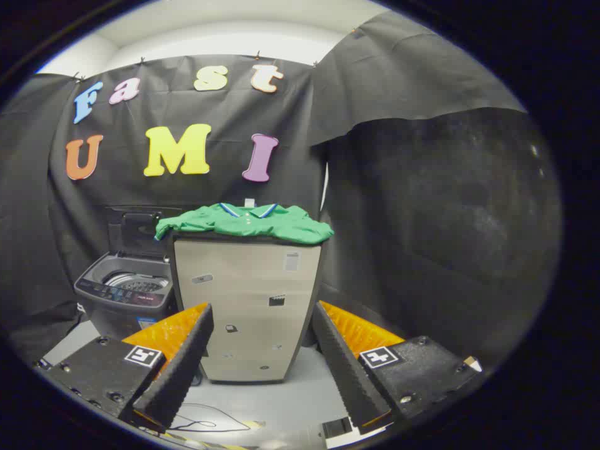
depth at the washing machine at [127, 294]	0.387m
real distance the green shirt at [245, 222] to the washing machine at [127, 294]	0.440m
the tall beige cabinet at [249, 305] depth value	0.464m
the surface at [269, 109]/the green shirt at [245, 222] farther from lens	the surface at [269, 109]
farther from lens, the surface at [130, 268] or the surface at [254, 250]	the surface at [130, 268]
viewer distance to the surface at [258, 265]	0.443m
